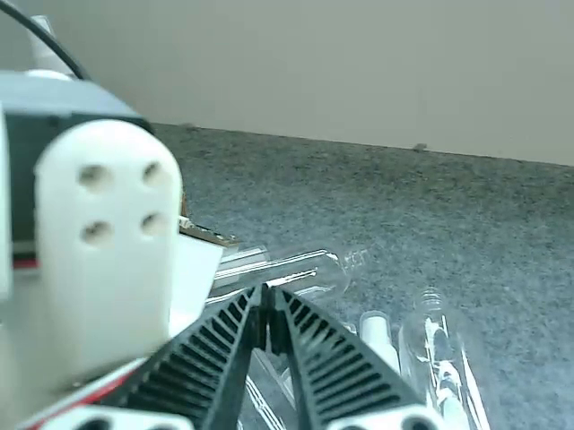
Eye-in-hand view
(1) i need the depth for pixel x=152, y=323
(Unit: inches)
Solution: Pixel x=152, y=323 sits about 3.7 inches away.
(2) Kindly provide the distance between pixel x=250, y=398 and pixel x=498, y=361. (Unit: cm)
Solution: Just about 13.9 centimetres.
